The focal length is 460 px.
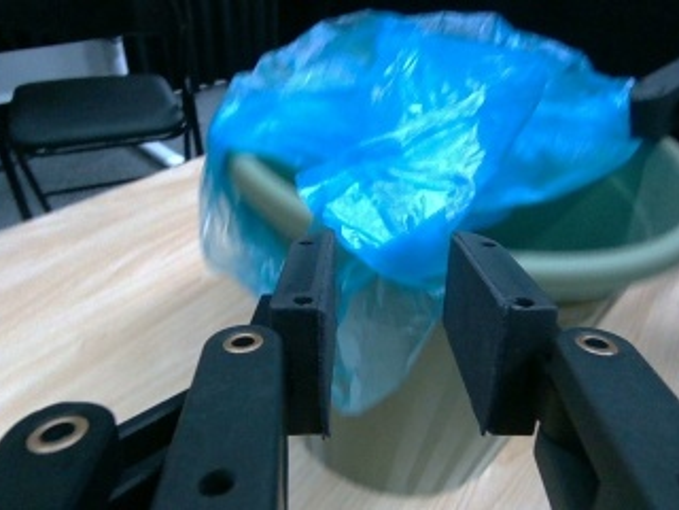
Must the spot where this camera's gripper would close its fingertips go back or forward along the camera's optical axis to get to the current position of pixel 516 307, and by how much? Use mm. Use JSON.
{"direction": "back", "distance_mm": 41}

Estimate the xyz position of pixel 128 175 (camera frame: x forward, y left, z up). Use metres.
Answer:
(1.655, 0.751, 0.284)

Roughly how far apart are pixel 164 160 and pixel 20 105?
0.639 metres

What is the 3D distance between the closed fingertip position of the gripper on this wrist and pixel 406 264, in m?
0.037

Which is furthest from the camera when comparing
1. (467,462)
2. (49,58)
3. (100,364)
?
(49,58)

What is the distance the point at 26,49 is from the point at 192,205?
1496 mm

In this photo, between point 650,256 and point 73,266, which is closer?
point 650,256

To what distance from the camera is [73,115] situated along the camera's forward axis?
42.42 inches

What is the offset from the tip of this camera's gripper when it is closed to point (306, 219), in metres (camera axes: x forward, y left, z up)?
(0.047, 0.023, 0.020)

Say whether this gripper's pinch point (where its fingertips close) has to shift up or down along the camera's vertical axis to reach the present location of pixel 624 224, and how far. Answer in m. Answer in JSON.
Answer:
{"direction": "up", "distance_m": 0.024}

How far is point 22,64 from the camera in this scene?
1549mm

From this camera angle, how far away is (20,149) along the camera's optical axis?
99.8cm

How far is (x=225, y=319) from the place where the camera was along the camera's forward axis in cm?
37.7

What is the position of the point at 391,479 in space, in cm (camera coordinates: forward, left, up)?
(25.7, -2.9, -12.6)

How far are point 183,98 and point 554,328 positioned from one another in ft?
4.010

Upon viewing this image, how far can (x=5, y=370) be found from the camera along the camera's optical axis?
327 millimetres

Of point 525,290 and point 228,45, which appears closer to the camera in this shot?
point 525,290

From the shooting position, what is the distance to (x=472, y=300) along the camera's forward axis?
88 mm

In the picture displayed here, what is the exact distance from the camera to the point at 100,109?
110.8 cm

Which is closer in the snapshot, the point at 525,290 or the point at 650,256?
the point at 525,290

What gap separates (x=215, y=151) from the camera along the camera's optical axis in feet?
0.615

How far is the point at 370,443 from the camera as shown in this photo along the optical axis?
0.785 ft

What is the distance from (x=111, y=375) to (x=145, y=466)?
305 mm

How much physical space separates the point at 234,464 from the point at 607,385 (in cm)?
4.8

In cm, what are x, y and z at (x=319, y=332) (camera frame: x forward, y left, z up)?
(7.4, 0.3, -1.2)

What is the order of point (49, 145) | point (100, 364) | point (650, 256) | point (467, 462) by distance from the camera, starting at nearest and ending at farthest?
point (650, 256), point (467, 462), point (100, 364), point (49, 145)
